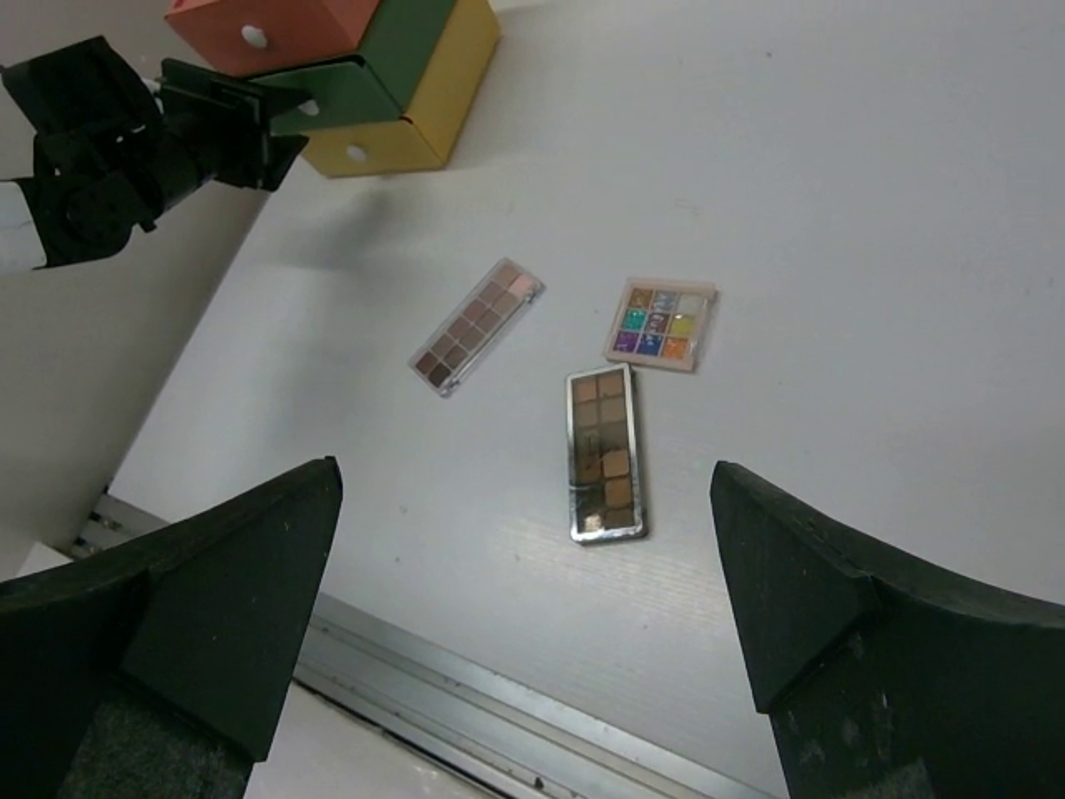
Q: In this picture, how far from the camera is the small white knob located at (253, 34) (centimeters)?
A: 57.1 centimeters
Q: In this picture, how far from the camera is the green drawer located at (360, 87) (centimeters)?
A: 59.7 centimeters
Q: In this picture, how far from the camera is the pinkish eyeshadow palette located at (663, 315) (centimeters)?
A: 49.5 centimeters
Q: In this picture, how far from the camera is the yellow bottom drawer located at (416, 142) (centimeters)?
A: 65.1 centimeters
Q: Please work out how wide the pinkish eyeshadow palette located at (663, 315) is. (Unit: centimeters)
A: 6.9 centimeters
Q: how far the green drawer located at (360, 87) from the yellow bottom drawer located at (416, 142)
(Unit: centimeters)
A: 7.5 centimeters
